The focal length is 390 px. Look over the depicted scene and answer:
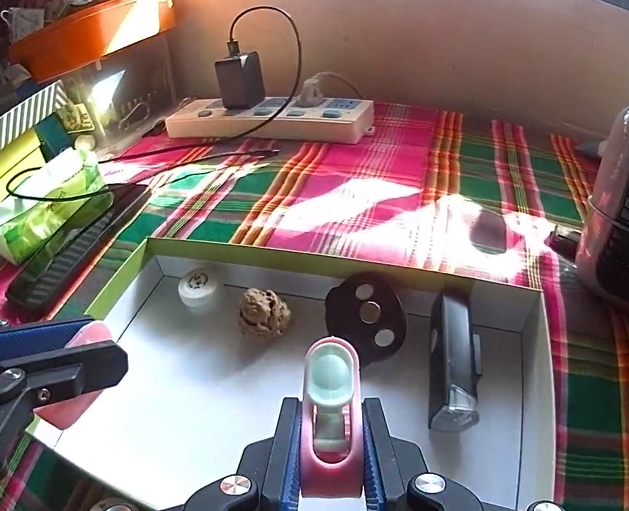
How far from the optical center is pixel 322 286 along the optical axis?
0.22 m

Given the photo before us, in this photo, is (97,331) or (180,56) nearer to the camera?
(97,331)

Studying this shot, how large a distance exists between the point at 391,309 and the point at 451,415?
63 mm

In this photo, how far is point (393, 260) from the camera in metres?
0.25

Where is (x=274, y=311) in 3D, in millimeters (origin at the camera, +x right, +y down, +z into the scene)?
(-20, 28, 194)

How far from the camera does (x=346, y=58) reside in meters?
0.49

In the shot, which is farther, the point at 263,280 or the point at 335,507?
the point at 263,280

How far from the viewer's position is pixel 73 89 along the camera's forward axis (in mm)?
448

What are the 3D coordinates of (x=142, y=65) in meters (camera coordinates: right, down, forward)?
(-0.263, -0.302, 0.507)

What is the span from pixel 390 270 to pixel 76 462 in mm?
200

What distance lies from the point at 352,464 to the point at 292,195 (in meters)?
0.25

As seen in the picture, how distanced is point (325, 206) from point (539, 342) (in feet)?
0.62

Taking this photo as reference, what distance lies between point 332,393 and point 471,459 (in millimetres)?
91

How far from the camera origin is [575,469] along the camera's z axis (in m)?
0.13

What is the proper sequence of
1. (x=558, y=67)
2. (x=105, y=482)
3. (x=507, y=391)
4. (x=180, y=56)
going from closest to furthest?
(x=105, y=482) < (x=507, y=391) < (x=558, y=67) < (x=180, y=56)

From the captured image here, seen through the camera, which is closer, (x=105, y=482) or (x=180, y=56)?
(x=105, y=482)

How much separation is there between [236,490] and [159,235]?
265mm

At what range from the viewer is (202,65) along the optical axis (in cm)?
56.9

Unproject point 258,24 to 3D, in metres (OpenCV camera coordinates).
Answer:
(-0.084, -0.347, 0.501)

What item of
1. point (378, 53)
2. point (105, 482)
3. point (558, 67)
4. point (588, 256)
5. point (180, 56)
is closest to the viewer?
point (105, 482)

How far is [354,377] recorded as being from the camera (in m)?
0.11

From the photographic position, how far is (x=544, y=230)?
0.27 meters

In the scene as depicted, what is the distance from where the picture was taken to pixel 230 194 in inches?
13.22
